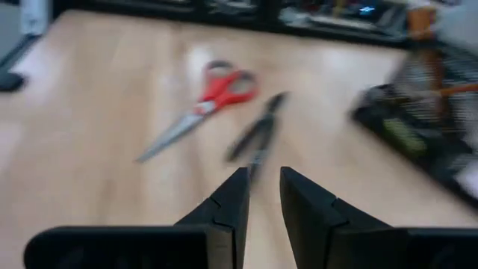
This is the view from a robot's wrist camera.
Figure out the distance from the fingertips to the pens near <264, 133>. Tell me briefly.
Answer: About 13.9 centimeters straight-line.
